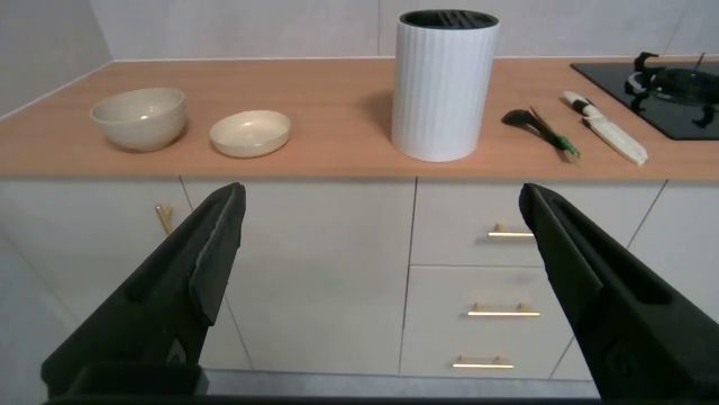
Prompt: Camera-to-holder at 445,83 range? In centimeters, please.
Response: 46.7

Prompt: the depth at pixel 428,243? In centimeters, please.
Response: 63.4

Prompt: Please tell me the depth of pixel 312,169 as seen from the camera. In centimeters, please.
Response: 53.1

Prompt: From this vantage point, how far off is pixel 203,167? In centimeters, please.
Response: 54.0

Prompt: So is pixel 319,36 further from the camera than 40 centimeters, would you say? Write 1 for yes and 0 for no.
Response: 1

